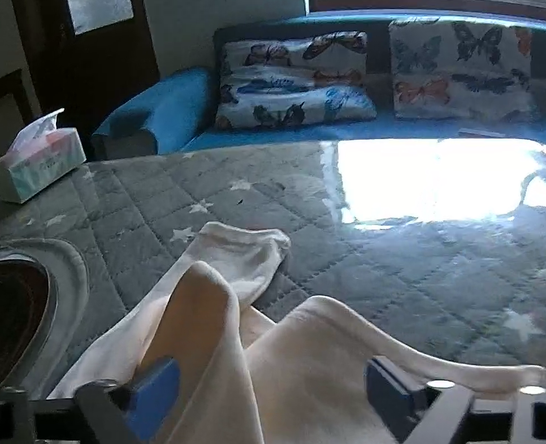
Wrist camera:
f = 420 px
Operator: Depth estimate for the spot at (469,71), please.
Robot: About 1.48 m
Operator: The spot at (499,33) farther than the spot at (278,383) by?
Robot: About 1.22 m
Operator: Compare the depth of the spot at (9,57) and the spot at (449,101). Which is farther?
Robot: The spot at (9,57)
